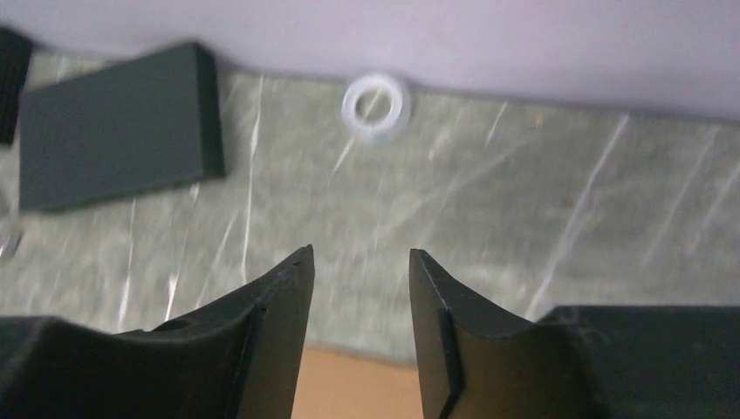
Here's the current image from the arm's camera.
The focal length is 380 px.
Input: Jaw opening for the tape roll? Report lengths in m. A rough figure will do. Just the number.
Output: 0.05
